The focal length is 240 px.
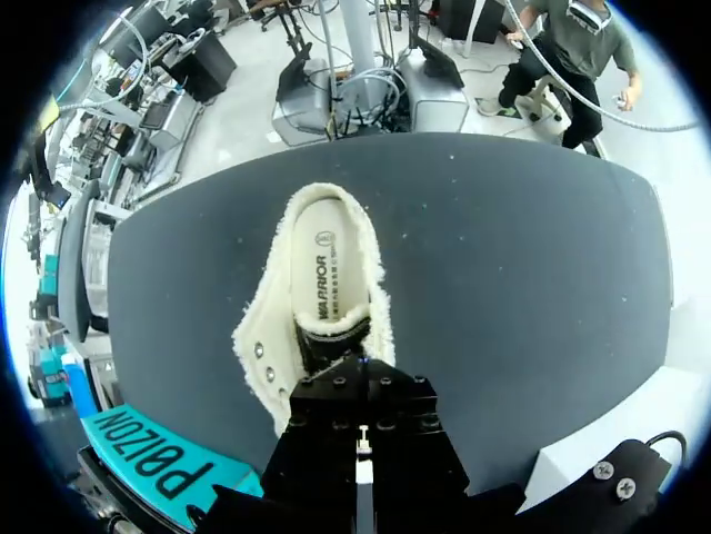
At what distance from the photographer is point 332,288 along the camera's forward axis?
0.15m

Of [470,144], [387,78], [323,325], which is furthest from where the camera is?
[387,78]

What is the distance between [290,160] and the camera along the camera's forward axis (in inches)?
9.02

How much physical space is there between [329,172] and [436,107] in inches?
30.92

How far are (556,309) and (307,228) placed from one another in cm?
25.0

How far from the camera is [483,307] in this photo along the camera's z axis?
19.1cm

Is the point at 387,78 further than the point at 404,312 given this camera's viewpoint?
Yes

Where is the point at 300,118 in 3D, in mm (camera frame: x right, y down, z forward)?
(-244, -614, 765)

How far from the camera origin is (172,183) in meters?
1.17

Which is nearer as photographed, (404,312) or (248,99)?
(404,312)

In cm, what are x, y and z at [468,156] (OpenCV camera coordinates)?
(11.0, -12.1, 20.4)

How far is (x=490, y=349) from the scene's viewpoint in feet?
0.61

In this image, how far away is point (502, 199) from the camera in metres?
0.20

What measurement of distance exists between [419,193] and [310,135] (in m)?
0.89

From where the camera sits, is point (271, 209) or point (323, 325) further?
point (271, 209)

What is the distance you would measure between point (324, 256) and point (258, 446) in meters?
0.25

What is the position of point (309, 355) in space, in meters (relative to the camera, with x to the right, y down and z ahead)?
(-0.034, 0.053, 0.143)

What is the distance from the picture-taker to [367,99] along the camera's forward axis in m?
0.82

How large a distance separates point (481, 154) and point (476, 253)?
110 mm

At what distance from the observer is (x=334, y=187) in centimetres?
16.7

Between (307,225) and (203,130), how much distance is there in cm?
182.9

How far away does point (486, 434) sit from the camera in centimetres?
17.8

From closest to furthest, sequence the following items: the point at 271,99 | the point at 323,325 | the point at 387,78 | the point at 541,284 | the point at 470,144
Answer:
1. the point at 323,325
2. the point at 541,284
3. the point at 470,144
4. the point at 387,78
5. the point at 271,99
